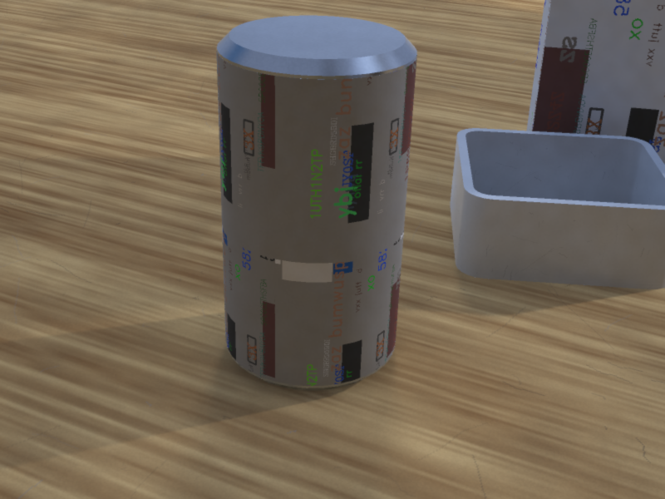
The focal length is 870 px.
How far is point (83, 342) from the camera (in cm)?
34.1
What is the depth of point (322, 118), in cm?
26.6
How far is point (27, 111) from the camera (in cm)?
57.9
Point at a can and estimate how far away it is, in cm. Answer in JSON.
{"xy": [313, 195], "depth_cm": 27.7}
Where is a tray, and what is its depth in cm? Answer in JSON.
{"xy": [559, 225], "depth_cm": 38.1}
